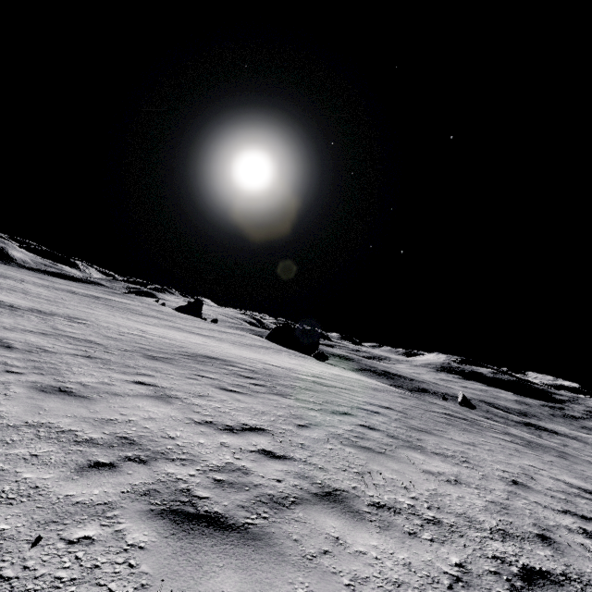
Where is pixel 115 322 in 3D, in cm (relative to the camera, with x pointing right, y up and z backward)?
(-1481, -216, -2423)

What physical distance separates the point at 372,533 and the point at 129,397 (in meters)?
4.88

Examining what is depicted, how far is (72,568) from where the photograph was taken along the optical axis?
2018 mm

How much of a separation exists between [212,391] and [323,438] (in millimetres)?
3351

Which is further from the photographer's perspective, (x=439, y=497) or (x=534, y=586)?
(x=439, y=497)

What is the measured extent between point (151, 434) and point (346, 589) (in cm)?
323

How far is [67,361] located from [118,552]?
7.05 meters

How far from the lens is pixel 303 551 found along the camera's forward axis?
106 inches

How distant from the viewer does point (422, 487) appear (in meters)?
4.75

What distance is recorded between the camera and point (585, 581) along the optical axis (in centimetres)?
330

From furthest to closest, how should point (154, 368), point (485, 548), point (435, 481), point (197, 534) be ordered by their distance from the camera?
point (154, 368)
point (435, 481)
point (485, 548)
point (197, 534)

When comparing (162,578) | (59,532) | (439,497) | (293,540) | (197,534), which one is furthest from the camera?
(439,497)

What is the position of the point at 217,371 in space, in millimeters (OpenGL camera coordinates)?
(-2975, -2869, -11266)

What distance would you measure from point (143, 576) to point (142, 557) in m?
0.18

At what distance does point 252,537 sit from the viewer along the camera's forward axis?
2.72m

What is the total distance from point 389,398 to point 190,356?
10.8 meters

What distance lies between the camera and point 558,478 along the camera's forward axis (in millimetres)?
8109

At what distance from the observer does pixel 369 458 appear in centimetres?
552

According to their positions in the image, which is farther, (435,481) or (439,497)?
(435,481)

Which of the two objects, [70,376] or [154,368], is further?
[154,368]

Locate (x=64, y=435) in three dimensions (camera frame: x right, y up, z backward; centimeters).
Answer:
(-294, -177, -376)

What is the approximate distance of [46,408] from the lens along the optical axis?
4438 millimetres

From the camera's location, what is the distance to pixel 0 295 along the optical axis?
77.8 ft
